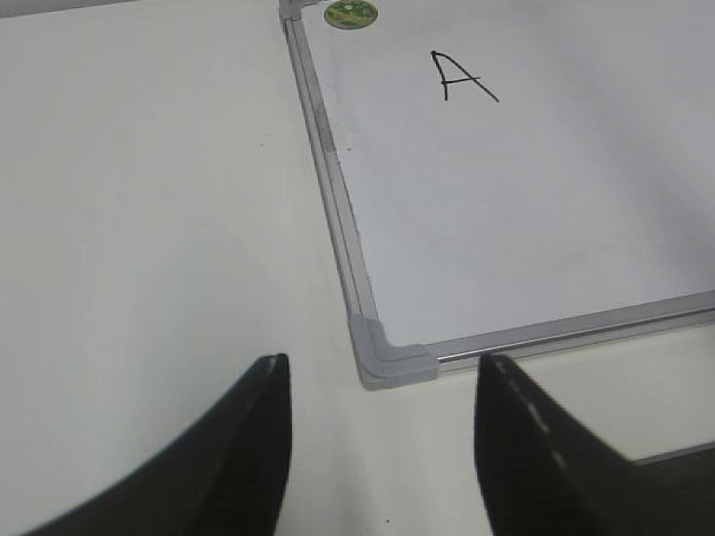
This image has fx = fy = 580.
(1) At which pixel can you see a white table, and how far away, in centimetres?
Solution: (x=140, y=216), 45.3 centimetres
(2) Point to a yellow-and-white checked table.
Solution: Not in frame
(3) how far away is point (x=323, y=189) from the camera in this shot
[centimetres]
Solution: 45.6
